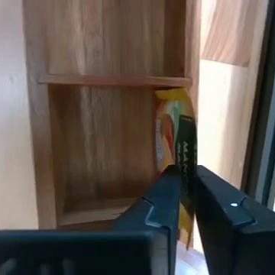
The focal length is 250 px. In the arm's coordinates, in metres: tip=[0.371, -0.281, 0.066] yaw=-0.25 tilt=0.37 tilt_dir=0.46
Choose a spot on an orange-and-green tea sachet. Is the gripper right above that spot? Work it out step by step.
Orange-and-green tea sachet: pixel (175, 134)
Going straight down, the gripper lands at: (156, 151)
Gap right in the picture ≈ -0.007 m (measured parallel to the ground, though from here the point appears right of the landing spot)
Gap up in the picture ≈ 0.020 m
Picture right, in the arm's axes = (cos(yaw), sin(yaw)) = (cos(-0.25), sin(-0.25)) = (0.969, -0.247)
Picture up, in the arm's axes = (-sin(yaw), cos(yaw)) = (0.247, 0.969)
Move = gap right × picture right + gap up × picture up = -0.007 × (0.969, -0.247) + 0.020 × (0.247, 0.969) = (-0.002, 0.021) m
New position = tip + move = (0.371, -0.281) + (-0.002, 0.021) = (0.369, -0.260) m
Length of the move = √((-0.002)² + 0.021²) = 0.021 m
Lined up (within 0.02 m)? 0.021 ≥ 0.02, so no
